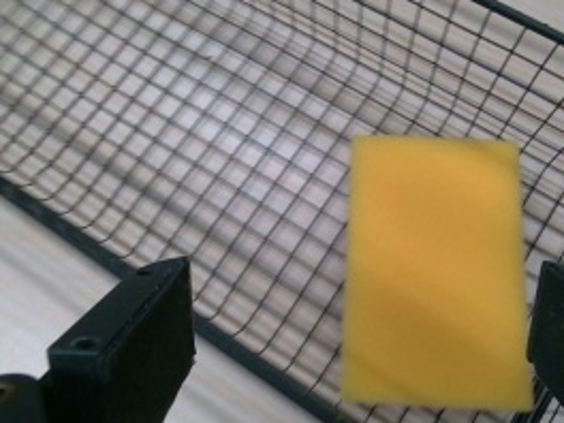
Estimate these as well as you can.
how long is the yellow sponge
Tell me briefly. -> close to 4.1 inches
1 inch wide hole, the yellow sponge pass or not -> no
I want the one farther from the camera, the basket or the yellow sponge. Answer in a sentence. -> The basket is farther.
